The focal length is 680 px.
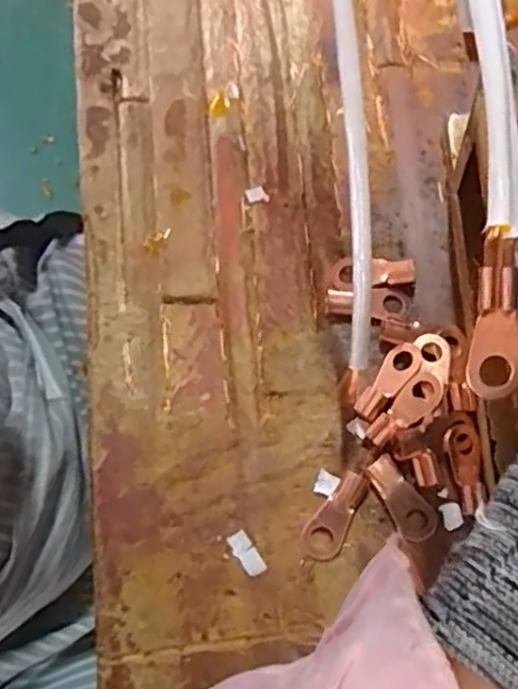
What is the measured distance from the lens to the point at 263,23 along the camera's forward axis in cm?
40.8

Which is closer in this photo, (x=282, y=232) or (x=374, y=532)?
(x=374, y=532)

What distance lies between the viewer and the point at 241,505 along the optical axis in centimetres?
30.8

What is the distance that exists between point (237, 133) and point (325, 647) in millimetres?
284

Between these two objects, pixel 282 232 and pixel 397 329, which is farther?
pixel 282 232

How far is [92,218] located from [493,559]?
28.2 cm

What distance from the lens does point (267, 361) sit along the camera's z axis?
0.334 metres

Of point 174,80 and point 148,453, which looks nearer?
point 148,453

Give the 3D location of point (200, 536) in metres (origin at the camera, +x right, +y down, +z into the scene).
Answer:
(-0.025, 0.088, 0.305)

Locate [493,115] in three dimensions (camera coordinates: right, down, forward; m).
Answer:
(0.070, -0.066, 0.200)

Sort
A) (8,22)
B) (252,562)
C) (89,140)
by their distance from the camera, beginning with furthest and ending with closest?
1. (8,22)
2. (89,140)
3. (252,562)

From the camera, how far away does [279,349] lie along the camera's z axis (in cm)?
33.6

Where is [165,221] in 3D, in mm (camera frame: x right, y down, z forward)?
(-44, -59, 364)

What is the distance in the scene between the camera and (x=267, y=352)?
33.6 centimetres

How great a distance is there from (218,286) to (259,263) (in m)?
0.024

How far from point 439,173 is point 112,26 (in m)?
0.197

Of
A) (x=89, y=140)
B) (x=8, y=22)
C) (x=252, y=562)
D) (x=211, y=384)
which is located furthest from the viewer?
(x=8, y=22)

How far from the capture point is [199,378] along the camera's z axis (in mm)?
333

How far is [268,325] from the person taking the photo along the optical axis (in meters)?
0.341

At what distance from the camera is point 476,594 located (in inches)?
5.59

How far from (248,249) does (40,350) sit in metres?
0.162

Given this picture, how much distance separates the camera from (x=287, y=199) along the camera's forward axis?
1.194 ft

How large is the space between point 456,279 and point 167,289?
5.66 inches
